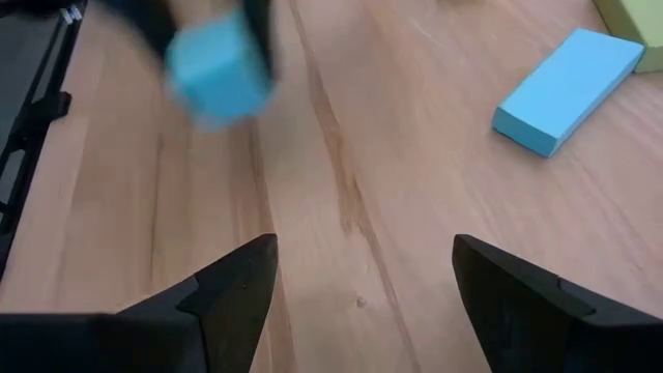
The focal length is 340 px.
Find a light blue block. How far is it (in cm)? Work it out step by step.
Position in the image: (572, 82)
Edges: (516, 140), (613, 37)
Size in the image = sqrt((613 - 516)^2 + (140 - 37)^2) = 141 px
Actual size ≈ 6.3 cm
Distance from the camera = focal length * actual size / size in the image = 340 * 6.3 / 141 = 15.2 cm
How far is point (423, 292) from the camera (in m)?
0.136
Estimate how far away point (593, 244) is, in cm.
12.7
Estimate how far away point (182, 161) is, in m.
0.215
